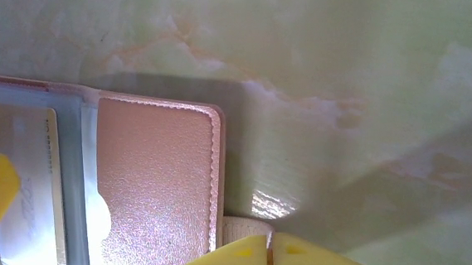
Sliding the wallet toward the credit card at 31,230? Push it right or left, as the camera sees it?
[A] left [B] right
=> A
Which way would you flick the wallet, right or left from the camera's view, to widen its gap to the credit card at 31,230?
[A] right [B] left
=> A
